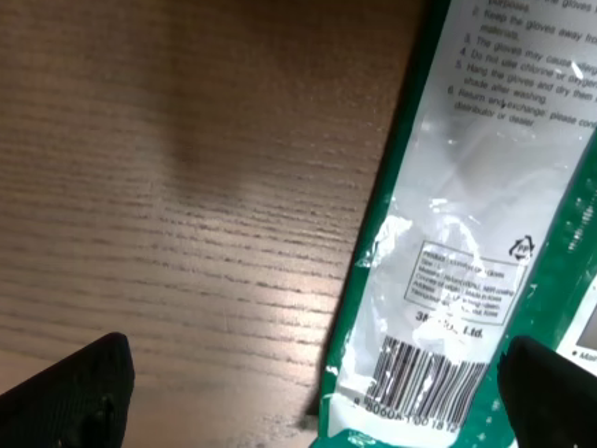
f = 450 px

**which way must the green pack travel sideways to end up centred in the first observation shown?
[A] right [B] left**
B

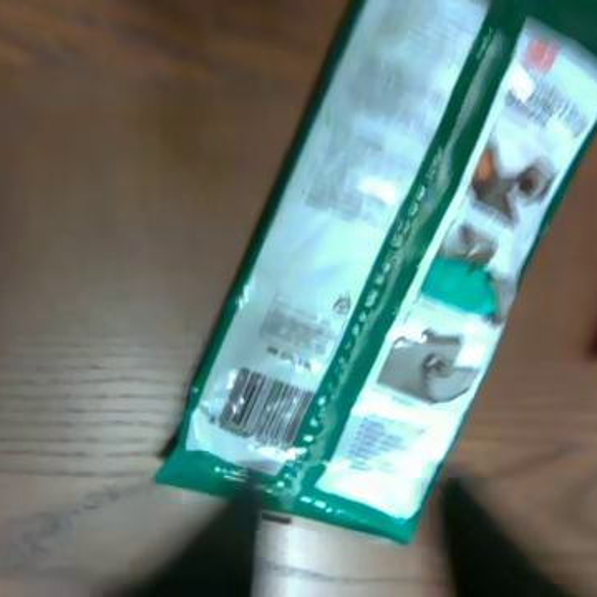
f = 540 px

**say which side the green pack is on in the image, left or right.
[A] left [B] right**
B

